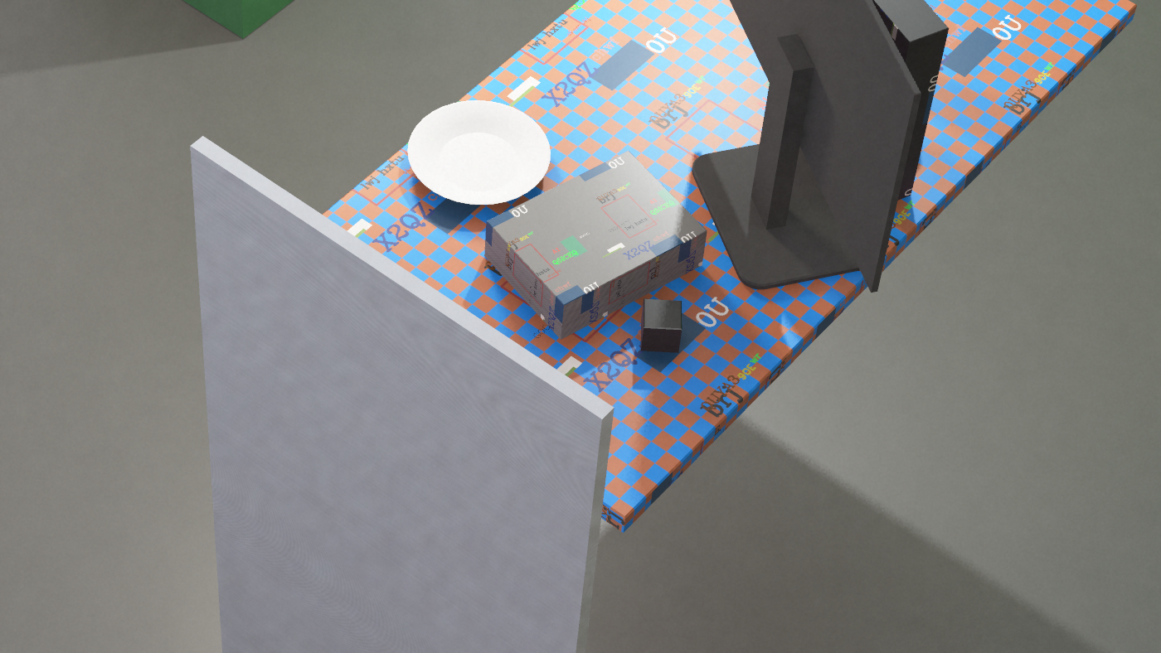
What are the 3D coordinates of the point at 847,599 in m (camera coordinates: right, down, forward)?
(0.385, 0.395, 4.075)

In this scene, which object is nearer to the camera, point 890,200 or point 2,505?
point 890,200

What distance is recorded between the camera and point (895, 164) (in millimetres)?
3000

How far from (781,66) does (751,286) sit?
0.28 meters

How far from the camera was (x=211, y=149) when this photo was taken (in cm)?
306.0

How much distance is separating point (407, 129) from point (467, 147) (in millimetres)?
1180

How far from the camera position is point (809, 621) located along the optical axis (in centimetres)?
404.6

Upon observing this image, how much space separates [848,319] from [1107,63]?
0.77 meters

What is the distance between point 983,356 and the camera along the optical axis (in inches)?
172.58

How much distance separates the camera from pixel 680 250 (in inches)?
129.92

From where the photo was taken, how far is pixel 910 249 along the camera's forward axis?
4.52 metres

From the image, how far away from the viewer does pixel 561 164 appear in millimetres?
3446

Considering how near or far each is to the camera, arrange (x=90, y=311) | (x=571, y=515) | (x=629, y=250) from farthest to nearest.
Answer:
1. (x=90, y=311)
2. (x=629, y=250)
3. (x=571, y=515)

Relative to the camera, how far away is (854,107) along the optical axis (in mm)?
3086

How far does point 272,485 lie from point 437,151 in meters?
0.45

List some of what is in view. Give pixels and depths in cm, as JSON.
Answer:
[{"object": "box", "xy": [595, 244], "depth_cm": 328.2}, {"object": "plate", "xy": [478, 152], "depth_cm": 344.4}]

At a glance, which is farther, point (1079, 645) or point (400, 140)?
point (400, 140)

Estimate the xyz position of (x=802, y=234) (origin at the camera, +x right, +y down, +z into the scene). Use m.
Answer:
(0.266, -0.110, 3.384)
